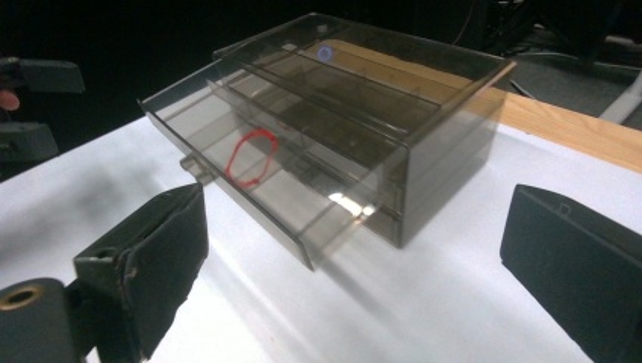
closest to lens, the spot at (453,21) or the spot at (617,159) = the spot at (617,159)
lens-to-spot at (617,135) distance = 340 millimetres
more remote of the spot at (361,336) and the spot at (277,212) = the spot at (277,212)
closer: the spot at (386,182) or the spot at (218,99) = the spot at (386,182)
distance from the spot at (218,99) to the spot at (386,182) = 215 millimetres
